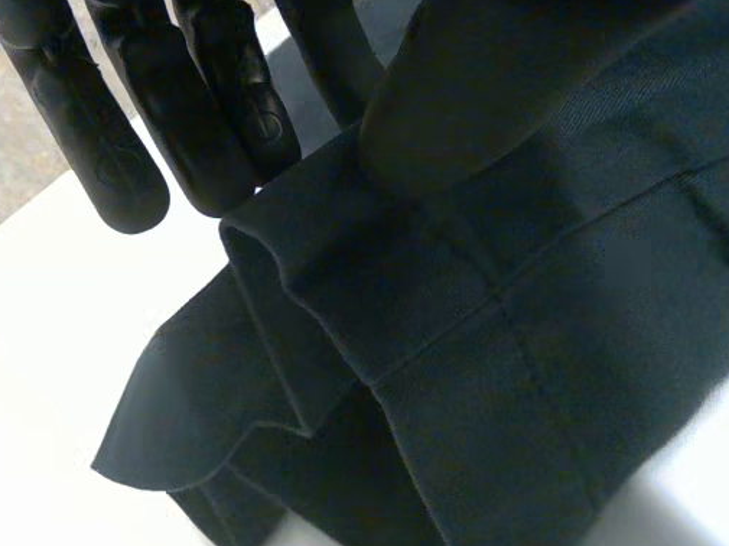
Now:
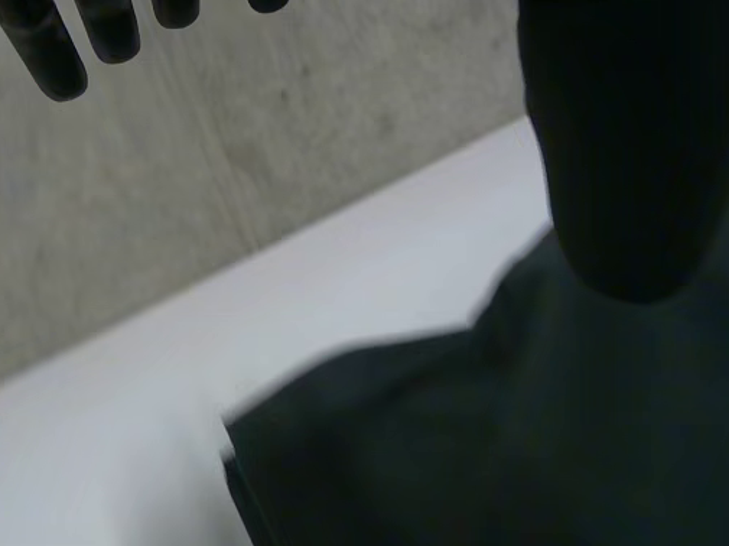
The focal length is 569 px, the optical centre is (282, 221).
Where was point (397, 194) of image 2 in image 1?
out of view
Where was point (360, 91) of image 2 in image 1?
out of view
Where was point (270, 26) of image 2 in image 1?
out of view
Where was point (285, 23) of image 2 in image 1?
out of view
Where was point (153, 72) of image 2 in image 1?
out of view
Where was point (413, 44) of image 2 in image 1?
out of view
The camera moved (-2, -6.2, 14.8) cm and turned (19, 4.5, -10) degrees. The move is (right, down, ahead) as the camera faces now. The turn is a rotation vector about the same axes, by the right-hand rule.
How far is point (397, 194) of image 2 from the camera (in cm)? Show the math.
Match in image 1: out of view, so can't triangulate
Depth ~ 66.0 cm
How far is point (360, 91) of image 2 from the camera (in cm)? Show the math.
Match in image 1: out of view, so can't triangulate
Depth ~ 68.2 cm
